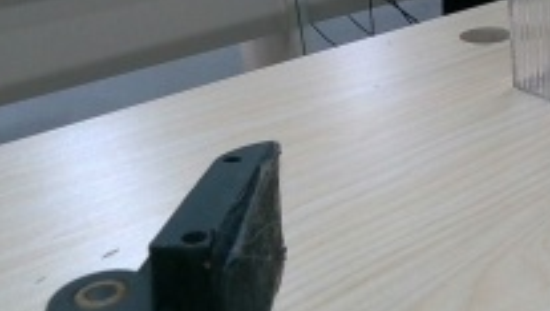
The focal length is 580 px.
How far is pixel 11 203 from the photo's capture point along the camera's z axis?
1.239 ft

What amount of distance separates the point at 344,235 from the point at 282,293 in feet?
0.15

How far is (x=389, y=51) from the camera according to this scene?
509 millimetres

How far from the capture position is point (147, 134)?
0.43 m

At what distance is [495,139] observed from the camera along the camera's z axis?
0.34 meters

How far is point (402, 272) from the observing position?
0.829ft

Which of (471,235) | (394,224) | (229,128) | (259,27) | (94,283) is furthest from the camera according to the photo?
(259,27)

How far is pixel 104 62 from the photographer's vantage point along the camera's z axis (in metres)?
1.53

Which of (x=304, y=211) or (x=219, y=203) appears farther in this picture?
(x=304, y=211)

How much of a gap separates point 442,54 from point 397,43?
5.8 cm

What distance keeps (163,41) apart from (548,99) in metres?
1.30

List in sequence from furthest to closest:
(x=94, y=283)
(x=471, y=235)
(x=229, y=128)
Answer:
1. (x=229, y=128)
2. (x=471, y=235)
3. (x=94, y=283)

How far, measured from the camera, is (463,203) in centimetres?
28.8

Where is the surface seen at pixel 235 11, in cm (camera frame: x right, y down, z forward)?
(-10.2, -38.8, 159.5)

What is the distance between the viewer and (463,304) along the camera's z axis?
0.748 feet

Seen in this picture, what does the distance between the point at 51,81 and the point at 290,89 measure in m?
1.17

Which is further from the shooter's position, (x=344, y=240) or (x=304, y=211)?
(x=304, y=211)

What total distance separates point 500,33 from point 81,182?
1.216ft

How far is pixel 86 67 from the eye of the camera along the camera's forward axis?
4.972 feet

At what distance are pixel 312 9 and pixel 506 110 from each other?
4.511ft

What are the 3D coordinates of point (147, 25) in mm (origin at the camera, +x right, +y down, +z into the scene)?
(-312, -329, 1527)

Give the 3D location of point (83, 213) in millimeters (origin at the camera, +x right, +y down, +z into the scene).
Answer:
(-105, 33, 351)

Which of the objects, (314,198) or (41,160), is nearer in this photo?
(314,198)
